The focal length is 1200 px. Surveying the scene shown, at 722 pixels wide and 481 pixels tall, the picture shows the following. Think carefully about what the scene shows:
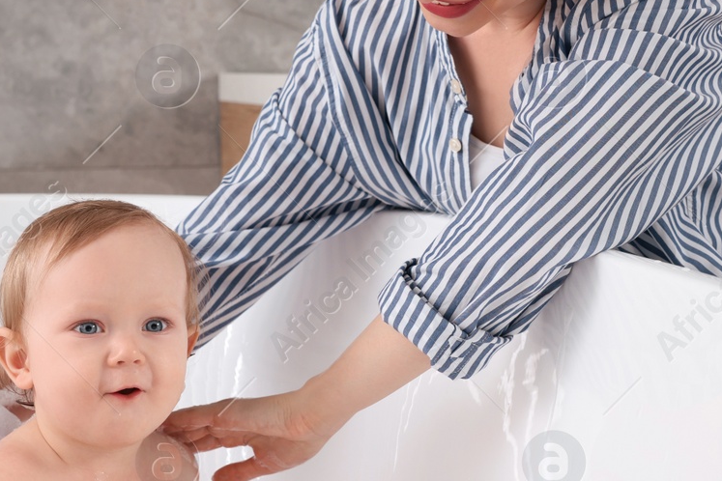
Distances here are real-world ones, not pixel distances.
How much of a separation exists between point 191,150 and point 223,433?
3.33 feet

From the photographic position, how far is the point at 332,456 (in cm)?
119

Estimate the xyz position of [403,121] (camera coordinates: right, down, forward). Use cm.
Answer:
(4, -11, 111)

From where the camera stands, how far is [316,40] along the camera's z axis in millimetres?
1156

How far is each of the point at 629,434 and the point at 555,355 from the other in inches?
4.8

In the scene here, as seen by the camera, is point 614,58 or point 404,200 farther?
point 404,200

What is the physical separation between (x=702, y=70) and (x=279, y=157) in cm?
40

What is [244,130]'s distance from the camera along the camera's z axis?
183 cm

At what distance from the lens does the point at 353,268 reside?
119cm

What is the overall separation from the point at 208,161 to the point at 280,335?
78cm

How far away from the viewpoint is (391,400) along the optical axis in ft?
3.75

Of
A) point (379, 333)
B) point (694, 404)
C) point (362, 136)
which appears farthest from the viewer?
point (362, 136)

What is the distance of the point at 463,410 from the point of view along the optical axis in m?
1.06

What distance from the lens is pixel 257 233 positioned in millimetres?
1127

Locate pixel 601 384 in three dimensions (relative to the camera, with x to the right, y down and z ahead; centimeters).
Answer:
(18, 11, 89)

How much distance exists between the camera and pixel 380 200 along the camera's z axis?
1.18 metres

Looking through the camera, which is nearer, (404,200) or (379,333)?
(379,333)

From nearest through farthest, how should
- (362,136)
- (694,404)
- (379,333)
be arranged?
(694,404) → (379,333) → (362,136)

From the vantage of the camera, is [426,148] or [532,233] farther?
[426,148]

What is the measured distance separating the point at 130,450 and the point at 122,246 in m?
0.17

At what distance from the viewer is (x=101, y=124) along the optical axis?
192cm

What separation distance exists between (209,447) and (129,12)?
105 cm

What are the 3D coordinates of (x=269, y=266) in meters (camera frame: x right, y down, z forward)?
(-0.09, 0.02, 1.15)
